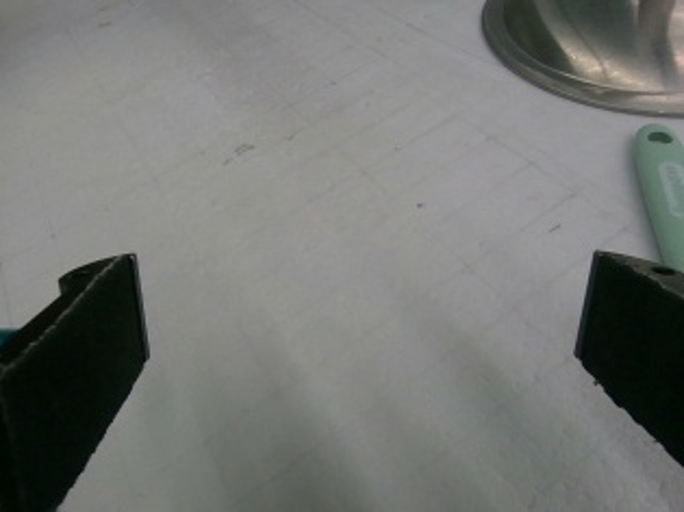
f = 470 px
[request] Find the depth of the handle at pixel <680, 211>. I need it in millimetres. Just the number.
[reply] 148
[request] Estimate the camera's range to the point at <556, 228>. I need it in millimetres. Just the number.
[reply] 157
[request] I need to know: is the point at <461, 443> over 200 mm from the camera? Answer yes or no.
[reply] no
